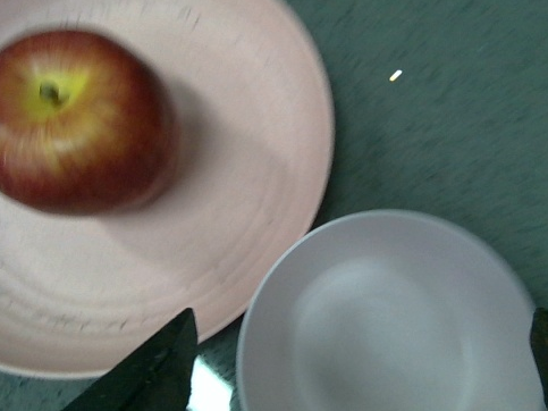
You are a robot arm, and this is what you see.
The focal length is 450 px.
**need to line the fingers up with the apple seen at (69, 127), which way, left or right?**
Left.

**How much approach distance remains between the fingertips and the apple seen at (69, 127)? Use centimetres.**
8.6 cm.

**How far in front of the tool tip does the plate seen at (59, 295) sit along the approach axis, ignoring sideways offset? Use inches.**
3.8 in.

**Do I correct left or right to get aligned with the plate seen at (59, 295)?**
Left.

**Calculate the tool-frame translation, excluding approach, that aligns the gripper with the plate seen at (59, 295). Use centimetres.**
Left 13.7 cm and down 7.5 cm.

